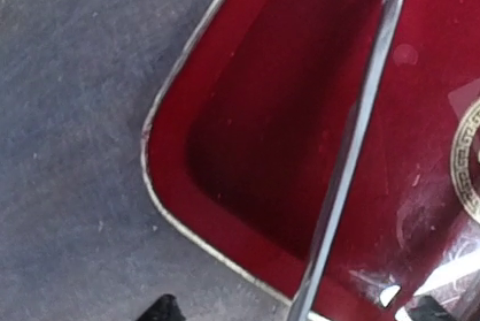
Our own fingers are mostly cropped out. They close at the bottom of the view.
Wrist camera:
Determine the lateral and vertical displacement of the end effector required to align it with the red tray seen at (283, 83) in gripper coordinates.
You'd move 0.005 metres left and 0.040 metres up.
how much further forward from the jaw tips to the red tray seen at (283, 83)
It's 0.069 metres.
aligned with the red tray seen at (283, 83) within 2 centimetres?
no
